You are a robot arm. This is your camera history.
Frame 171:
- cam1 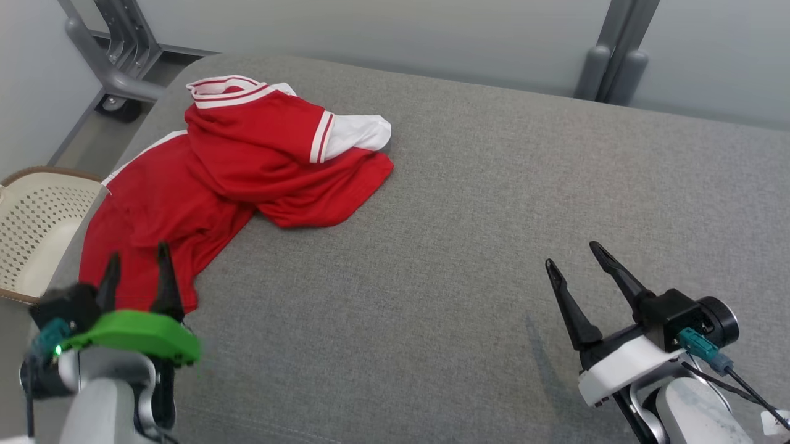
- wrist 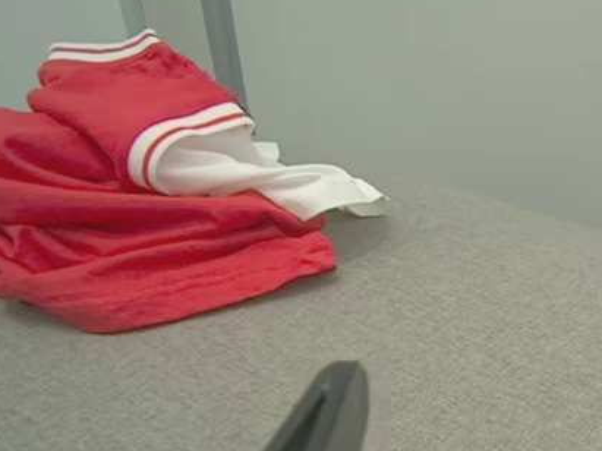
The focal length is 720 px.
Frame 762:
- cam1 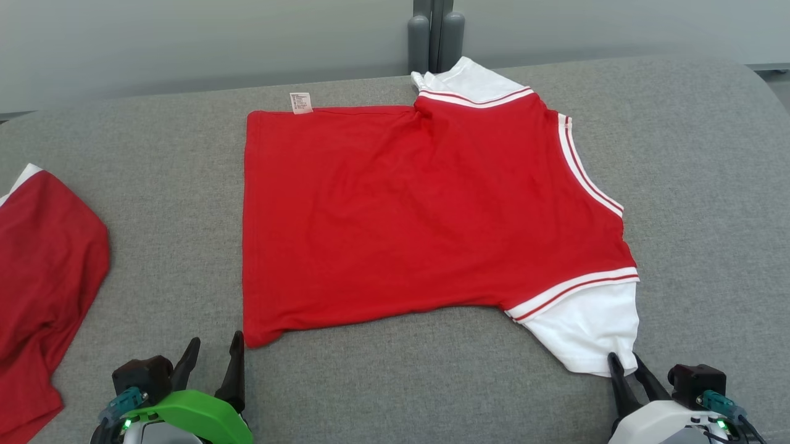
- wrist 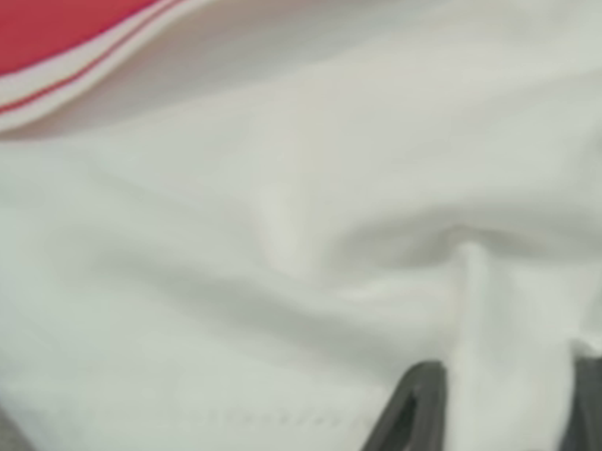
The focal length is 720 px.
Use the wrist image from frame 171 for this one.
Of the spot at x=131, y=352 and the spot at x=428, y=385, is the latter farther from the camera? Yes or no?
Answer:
no
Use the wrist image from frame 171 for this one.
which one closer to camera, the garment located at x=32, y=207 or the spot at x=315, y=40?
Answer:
Going with the garment located at x=32, y=207.
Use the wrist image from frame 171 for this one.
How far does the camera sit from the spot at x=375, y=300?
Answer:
Roughly 13.4in.
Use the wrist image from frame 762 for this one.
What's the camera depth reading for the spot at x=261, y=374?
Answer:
4.1in.
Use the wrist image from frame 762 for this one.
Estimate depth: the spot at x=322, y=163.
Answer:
Its depth is about 4.6in.
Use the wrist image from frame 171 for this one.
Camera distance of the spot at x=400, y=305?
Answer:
I'd say 13.1in.
